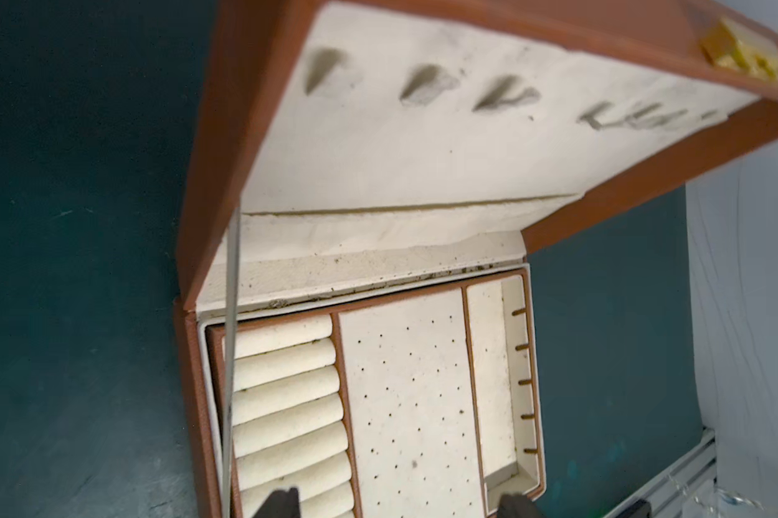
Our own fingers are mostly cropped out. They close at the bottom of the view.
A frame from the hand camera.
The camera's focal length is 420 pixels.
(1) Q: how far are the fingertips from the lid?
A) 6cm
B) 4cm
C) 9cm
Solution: C)
